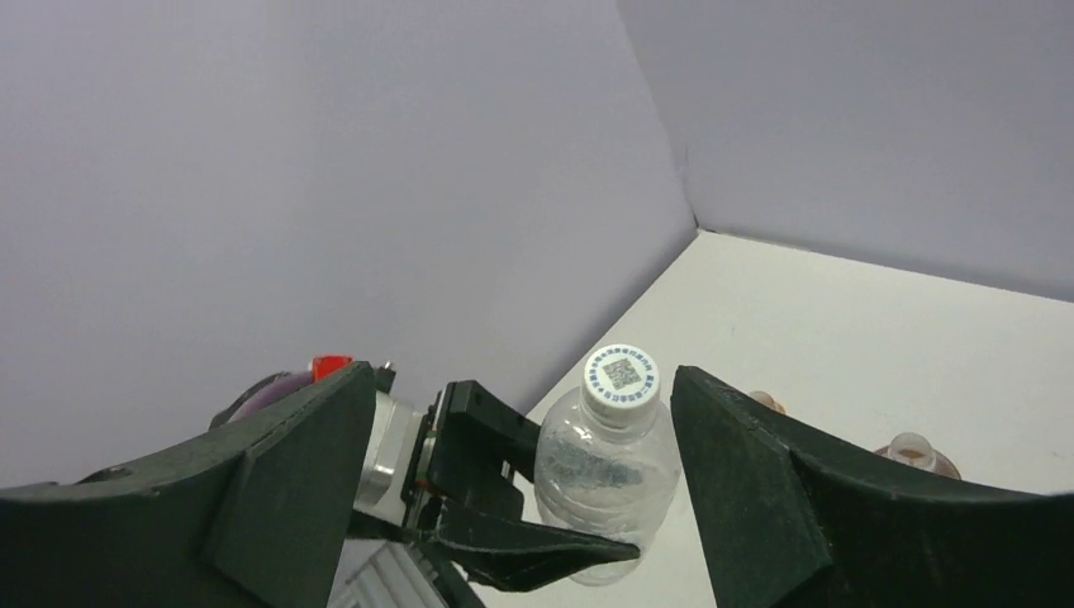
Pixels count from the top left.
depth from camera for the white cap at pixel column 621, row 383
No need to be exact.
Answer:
The image puts the white cap at pixel column 621, row 383 at a depth of 21 centimeters.
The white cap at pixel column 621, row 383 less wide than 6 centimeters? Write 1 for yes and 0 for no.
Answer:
1
